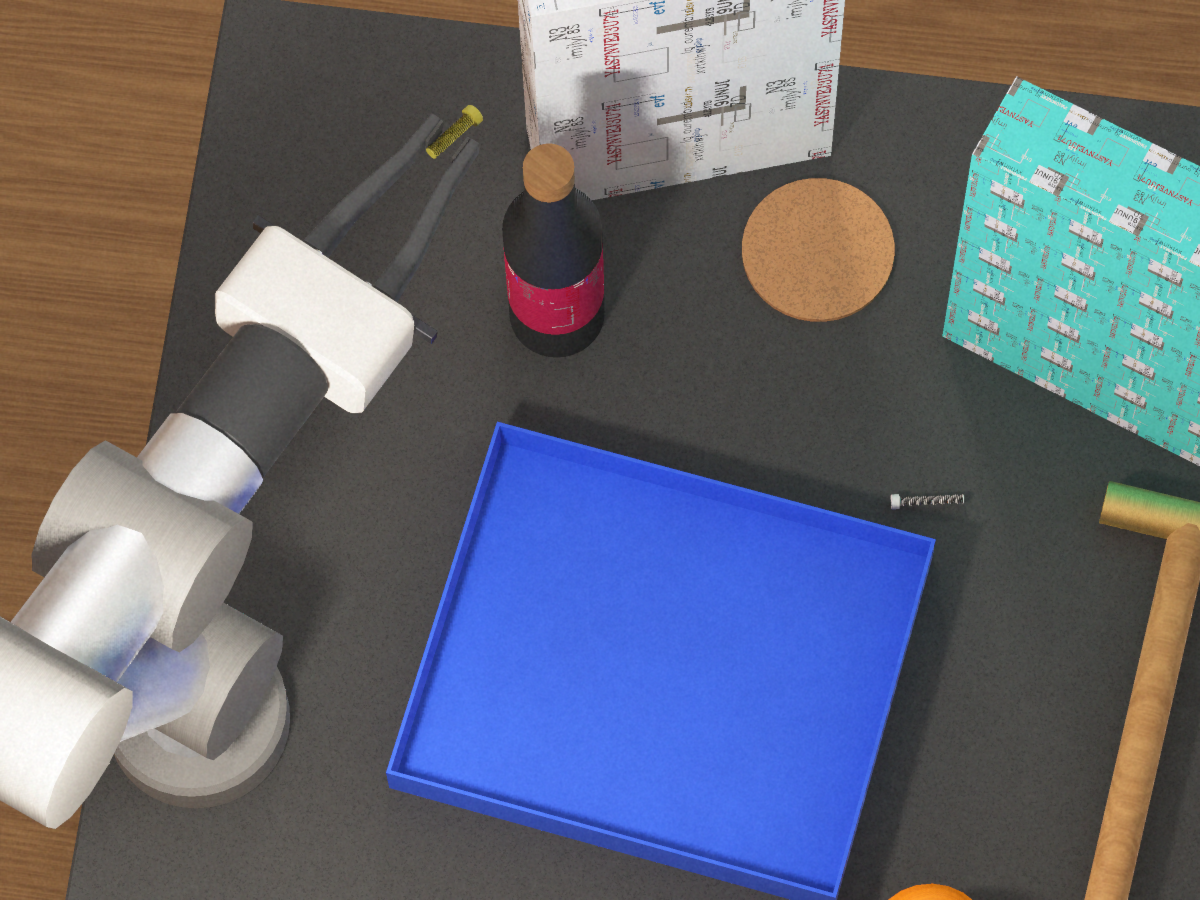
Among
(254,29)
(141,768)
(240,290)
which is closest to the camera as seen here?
(240,290)

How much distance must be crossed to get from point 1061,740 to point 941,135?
1.330ft

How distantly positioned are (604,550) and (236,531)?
35.7cm

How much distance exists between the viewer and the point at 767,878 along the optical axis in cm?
267.2

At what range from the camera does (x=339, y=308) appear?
253.3 centimetres

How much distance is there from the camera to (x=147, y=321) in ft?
11.641

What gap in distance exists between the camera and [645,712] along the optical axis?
8.988ft

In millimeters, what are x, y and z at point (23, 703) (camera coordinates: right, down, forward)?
(-299, 131, 2332)

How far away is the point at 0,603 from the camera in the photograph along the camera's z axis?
11.387 ft

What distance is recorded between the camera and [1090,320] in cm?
267.7

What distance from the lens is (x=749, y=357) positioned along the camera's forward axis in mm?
2820

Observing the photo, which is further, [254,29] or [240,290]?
[254,29]

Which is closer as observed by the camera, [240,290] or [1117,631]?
[240,290]

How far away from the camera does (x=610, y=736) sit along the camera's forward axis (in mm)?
2735

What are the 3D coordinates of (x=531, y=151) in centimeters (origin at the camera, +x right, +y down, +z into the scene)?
(-4.0, -17.4, 261.8)

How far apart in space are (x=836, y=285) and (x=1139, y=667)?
31.2cm

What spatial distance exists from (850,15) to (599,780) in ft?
3.537

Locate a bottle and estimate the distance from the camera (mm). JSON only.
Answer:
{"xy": [553, 258], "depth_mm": 2680}
